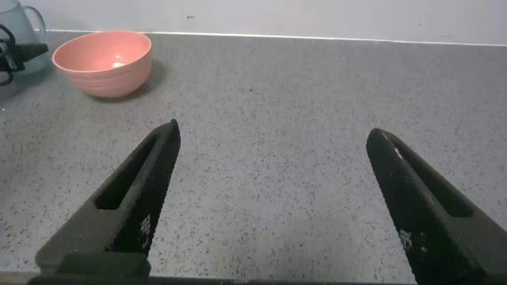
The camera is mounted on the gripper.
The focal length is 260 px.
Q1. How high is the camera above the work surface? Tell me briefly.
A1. The camera is at 26.1 centimeters.

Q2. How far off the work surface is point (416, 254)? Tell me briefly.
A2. It's 17.5 centimeters up.

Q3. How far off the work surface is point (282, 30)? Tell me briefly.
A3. Its height is 1.6 centimeters.

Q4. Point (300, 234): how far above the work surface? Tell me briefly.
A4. It's 0.0 centimeters up.

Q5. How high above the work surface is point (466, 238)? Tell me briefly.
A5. Its height is 19.5 centimeters.

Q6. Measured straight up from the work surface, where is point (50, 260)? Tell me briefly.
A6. Its height is 19.8 centimeters.

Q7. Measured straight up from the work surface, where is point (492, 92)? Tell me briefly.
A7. Its height is 0.0 centimeters.

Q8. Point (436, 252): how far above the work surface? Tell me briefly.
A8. Its height is 18.5 centimeters.

